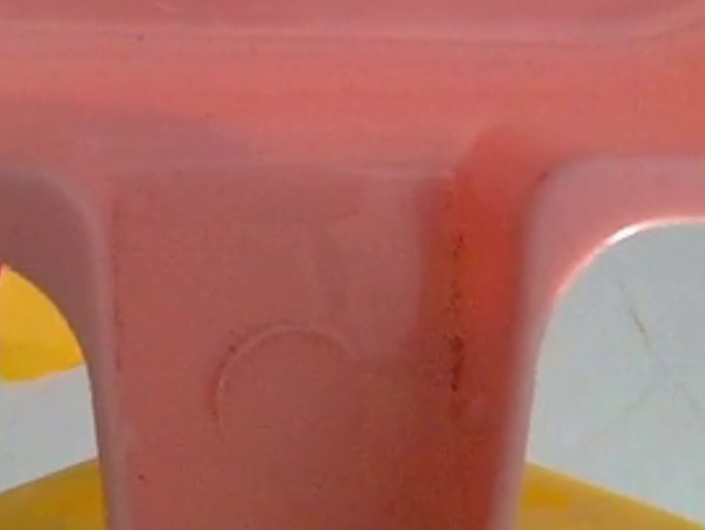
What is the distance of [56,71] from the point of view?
0.240 feet

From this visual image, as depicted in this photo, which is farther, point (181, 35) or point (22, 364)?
point (22, 364)

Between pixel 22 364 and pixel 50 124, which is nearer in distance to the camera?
pixel 50 124

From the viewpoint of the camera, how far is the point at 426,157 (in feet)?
0.20

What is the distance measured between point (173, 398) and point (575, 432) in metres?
0.37

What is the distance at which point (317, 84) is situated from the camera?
0.07 meters

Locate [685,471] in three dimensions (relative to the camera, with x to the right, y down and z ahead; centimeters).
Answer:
(13.5, 8.2, 44.5)

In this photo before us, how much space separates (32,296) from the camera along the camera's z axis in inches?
11.65

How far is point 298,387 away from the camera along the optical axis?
6.3cm

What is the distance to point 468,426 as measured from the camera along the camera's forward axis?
0.07 metres

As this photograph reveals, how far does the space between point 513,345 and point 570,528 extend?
0.02m

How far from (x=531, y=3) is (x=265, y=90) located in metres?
0.03

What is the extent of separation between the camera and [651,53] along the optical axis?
0.277 feet

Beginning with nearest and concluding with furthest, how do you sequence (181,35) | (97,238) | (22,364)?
(97,238)
(181,35)
(22,364)

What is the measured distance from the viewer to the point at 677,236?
44.1cm

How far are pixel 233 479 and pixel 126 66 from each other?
0.03 m

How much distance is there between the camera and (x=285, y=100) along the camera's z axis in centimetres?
6.9

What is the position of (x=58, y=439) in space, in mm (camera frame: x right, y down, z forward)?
(-86, 51, 305)

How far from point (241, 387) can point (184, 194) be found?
0.01 m

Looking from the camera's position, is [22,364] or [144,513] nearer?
[144,513]

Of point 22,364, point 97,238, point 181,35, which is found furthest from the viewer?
point 22,364

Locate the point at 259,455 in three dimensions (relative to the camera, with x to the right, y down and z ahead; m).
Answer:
(-0.006, 0.011, 0.064)
